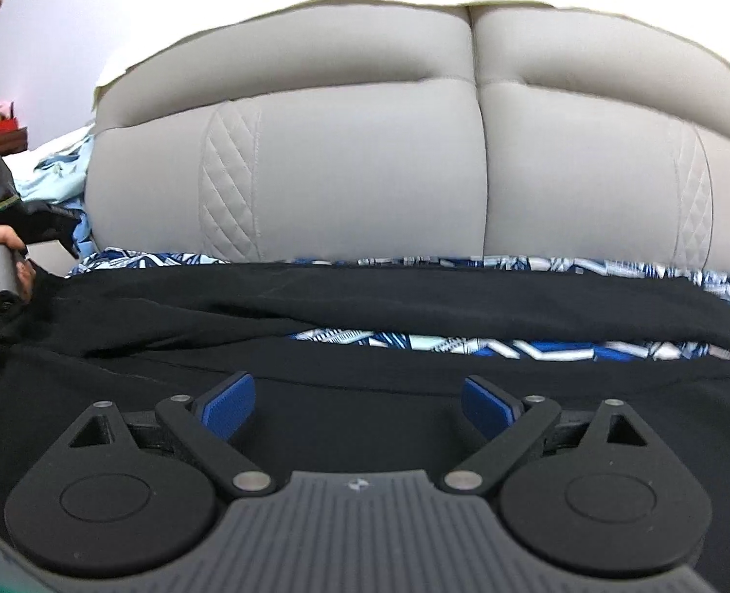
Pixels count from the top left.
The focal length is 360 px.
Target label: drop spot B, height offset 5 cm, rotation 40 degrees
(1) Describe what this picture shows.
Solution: A dark gripper with two blue-padded fingers faces black fabric spread over a blue-and-white patterned cloth, with a padded grey backrest behind and part of a hand holding a dark device at the left edge.
(2) Is the sofa backrest at 339,174 nearer than 30 centimeters to the camera or not? Answer yes or no.
Solution: No.
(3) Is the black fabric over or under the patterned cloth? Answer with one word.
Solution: Over
(4) Who's farther from the camera here, the blue-and-white patterned cloth at 461,342 or pixel 549,152?
Solution: Pixel 549,152.
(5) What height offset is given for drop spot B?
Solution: 5 cm
